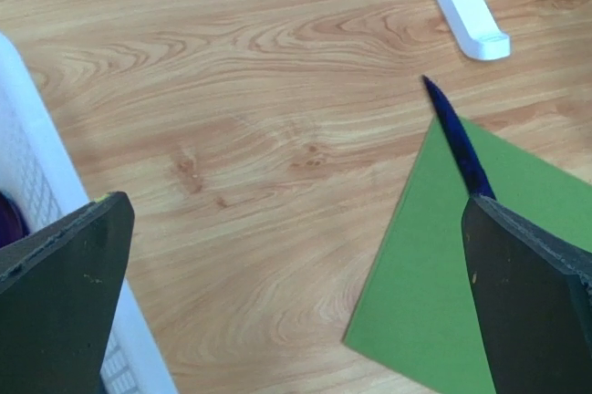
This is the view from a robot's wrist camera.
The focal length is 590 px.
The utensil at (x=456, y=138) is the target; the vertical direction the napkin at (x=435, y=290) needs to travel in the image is up.
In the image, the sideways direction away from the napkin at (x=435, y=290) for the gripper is left.
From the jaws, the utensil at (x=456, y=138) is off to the right as seen in the photo.
